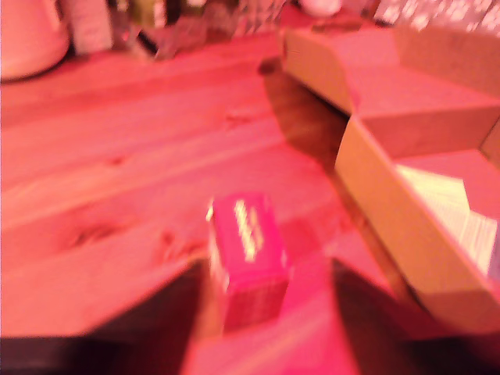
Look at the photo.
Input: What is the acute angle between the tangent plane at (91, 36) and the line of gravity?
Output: 0 degrees
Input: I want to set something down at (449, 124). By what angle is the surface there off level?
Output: 85 degrees
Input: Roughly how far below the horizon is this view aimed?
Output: 45 degrees
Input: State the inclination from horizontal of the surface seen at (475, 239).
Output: 1 degree
